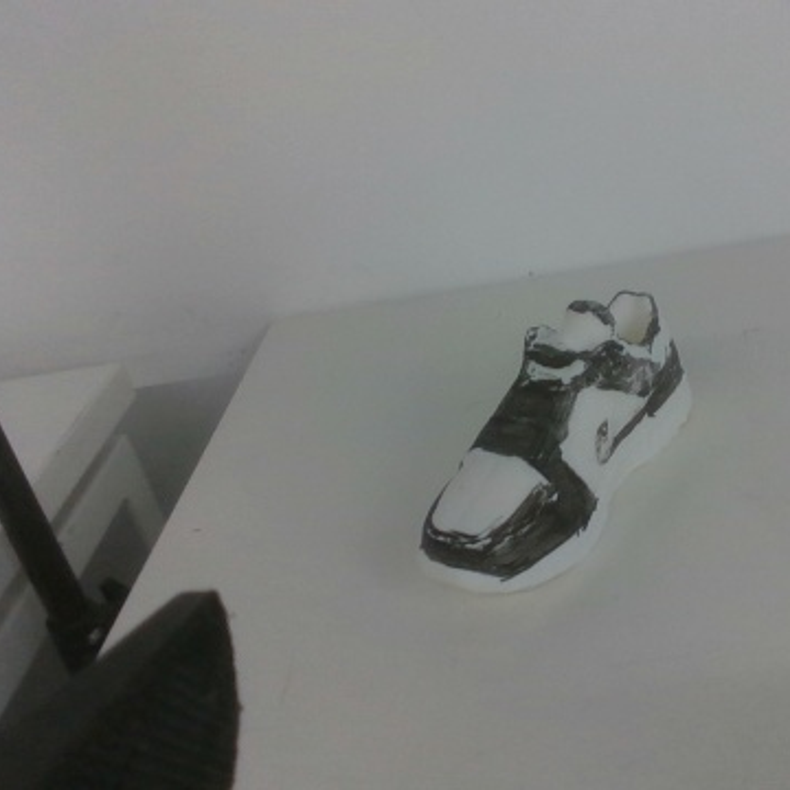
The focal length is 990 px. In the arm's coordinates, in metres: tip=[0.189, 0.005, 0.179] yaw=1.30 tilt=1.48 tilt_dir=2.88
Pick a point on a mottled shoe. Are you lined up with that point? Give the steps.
Mottled shoe: at (558, 439)
Spot straight below the gripper: below the image
Error right in the image ≈ -0.004 m
Error up in the image ≈ 0.236 m
Image right, in the arm's axes = (cos(yaw), sin(yaw)) = (cos(1.30), sin(1.30)) = (0.267, 0.964)
Image up, in the arm's axes = (-sin(yaw), cos(yaw)) = (-0.964, 0.267)
Move = error right × image right + error up × image up = -0.004 × (0.267, 0.964) + 0.236 × (-0.964, 0.267) = (-0.229, 0.059) m
Goal = tip + move = (0.189, 0.005) + (-0.229, 0.059) = (-0.040, 0.064) m
Distance to move = √((-0.229)² + 0.059²) = 0.236 m
Lined up (within 0.02 m)? 0.236 ≥ 0.02, so no
